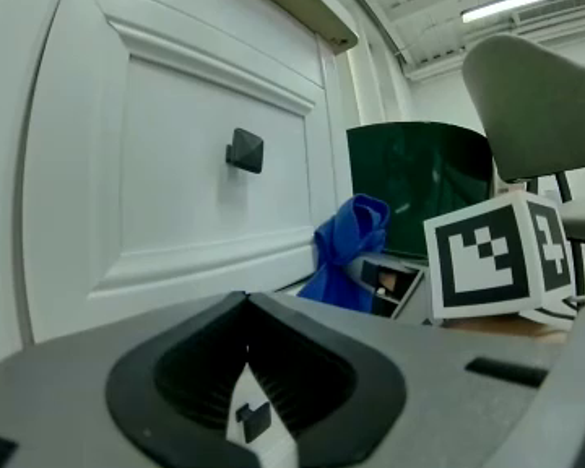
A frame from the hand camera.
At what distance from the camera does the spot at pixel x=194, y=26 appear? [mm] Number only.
129
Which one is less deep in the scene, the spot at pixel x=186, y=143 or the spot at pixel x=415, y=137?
spot at pixel x=186, y=143
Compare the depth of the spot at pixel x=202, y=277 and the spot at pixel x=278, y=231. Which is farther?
spot at pixel x=278, y=231
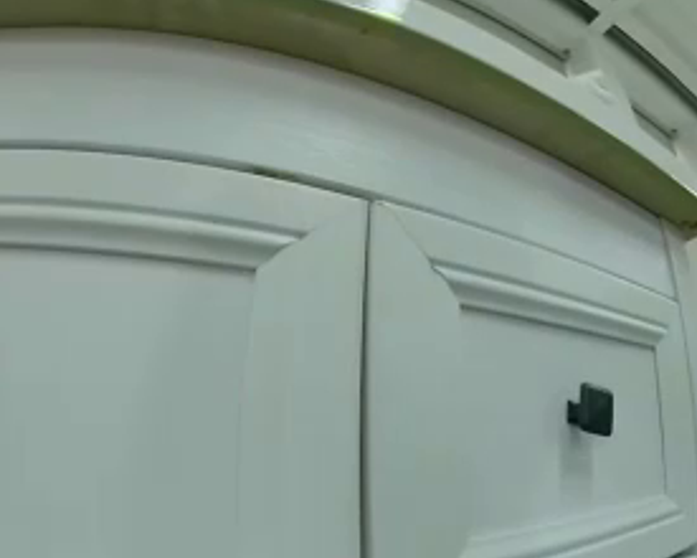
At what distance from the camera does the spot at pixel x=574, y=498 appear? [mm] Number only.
171
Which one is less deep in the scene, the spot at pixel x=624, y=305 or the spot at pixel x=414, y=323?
spot at pixel x=414, y=323
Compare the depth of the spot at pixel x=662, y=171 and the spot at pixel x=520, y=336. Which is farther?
spot at pixel x=662, y=171
